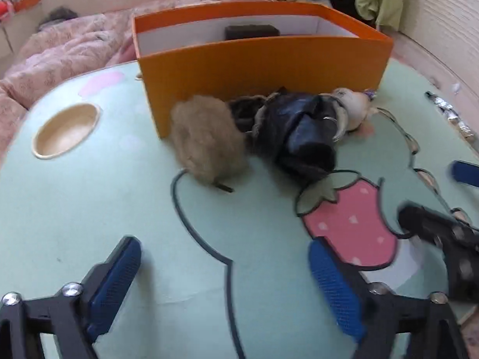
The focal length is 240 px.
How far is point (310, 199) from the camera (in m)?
0.138
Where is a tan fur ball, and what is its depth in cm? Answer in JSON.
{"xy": [207, 144], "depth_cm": 12.7}
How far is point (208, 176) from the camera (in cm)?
13.5
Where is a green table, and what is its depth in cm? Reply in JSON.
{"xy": [107, 225], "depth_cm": 12.9}
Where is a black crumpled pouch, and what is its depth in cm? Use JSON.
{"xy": [298, 136], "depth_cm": 11.2}
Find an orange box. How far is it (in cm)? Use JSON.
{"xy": [263, 67], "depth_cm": 15.2}
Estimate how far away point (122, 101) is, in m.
0.210
